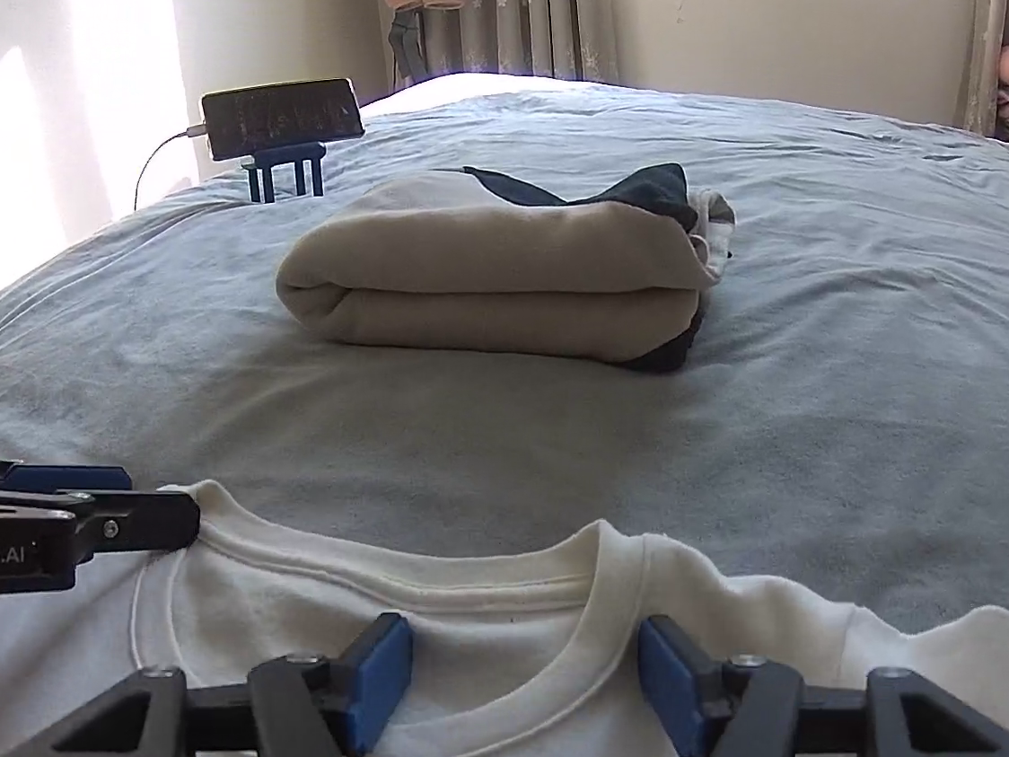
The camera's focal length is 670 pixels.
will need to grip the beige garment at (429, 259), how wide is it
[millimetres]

Looks like 61 millimetres.

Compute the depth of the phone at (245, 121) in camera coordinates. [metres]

The camera is 0.542 metres from the phone at (245, 121).

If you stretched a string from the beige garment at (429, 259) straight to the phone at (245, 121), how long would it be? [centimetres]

Best guess: 43.9 centimetres.

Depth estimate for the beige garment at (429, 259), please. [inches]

10.4 inches.

